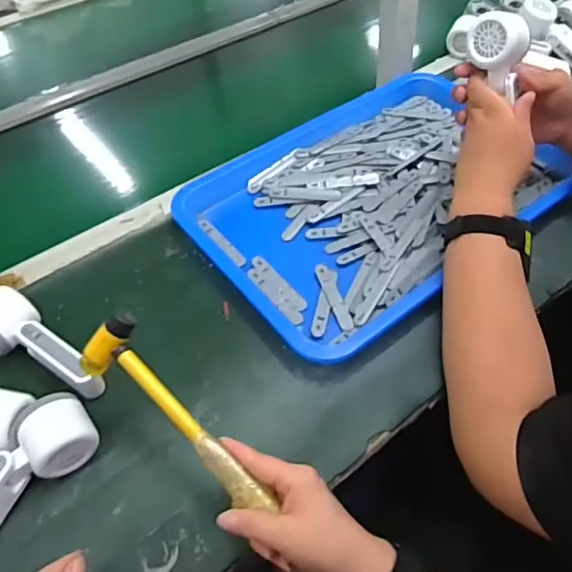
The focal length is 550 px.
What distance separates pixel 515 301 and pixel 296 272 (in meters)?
0.251

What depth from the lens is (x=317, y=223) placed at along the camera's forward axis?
2.305ft

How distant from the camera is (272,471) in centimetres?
44.9

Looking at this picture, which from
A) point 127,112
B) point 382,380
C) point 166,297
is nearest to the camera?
point 382,380

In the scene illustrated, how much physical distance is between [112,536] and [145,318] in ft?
0.772

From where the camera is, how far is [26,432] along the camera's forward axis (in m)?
0.517

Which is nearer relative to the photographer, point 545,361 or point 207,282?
point 545,361

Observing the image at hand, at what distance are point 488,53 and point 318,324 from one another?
350 mm

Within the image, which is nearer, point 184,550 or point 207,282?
point 184,550

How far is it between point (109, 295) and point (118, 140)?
1270 mm

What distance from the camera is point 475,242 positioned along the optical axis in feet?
1.790

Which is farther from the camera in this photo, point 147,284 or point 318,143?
point 318,143

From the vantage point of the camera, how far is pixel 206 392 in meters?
0.585

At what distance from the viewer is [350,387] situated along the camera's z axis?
0.565 meters

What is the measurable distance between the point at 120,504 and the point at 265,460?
0.513ft

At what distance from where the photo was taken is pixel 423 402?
1.792ft

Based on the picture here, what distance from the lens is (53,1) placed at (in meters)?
1.177

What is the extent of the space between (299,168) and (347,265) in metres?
0.177

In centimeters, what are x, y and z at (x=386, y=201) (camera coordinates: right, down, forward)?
(13.1, -11.0, 70.9)

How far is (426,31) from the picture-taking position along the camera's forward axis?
5.814 ft

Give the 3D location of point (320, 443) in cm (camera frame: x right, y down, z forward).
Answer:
(3.3, 14.7, 52.5)

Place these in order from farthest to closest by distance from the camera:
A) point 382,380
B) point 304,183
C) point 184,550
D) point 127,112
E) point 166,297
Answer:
point 127,112, point 304,183, point 166,297, point 382,380, point 184,550

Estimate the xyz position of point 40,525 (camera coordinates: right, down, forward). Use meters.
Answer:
(-0.217, 0.212, 0.515)
